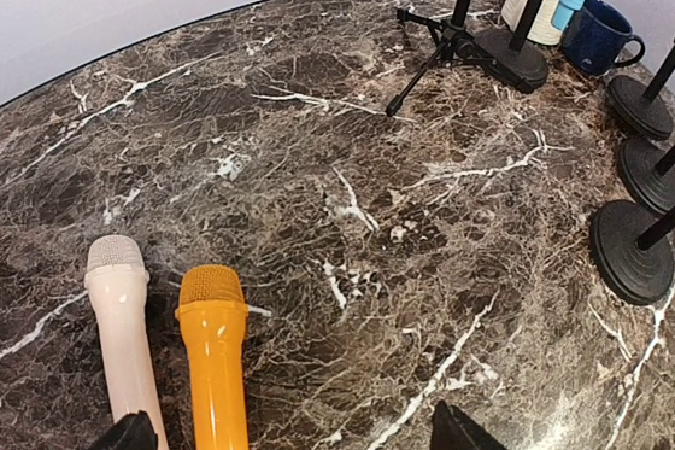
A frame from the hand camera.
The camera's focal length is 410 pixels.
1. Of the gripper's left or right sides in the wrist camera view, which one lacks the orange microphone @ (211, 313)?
right
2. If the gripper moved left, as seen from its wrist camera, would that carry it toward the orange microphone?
yes
